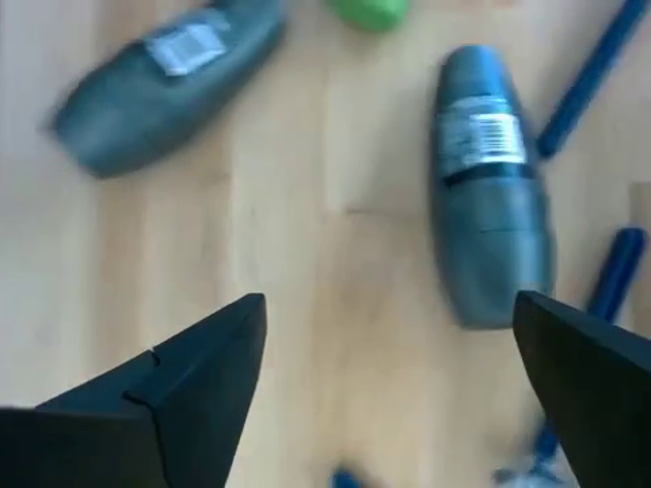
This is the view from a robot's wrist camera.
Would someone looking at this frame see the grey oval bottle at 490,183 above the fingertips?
Yes.
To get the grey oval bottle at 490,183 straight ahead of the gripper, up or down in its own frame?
It's up in the gripper's frame.
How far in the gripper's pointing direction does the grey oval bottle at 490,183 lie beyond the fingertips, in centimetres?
About 5.6 centimetres along the axis.
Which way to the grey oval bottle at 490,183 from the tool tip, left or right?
Right, judging by the image.
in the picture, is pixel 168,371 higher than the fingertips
No.
